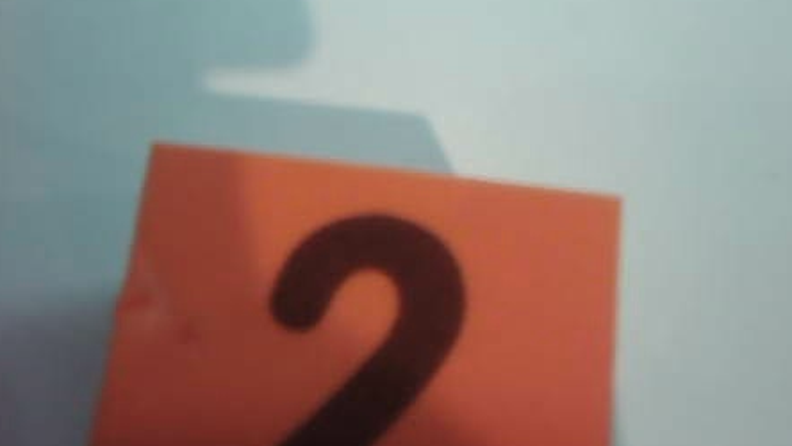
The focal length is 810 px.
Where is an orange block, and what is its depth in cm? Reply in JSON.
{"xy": [363, 357], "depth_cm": 7.5}
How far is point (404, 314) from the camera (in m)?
0.08
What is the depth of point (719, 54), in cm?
17.0
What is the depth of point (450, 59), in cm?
16.0
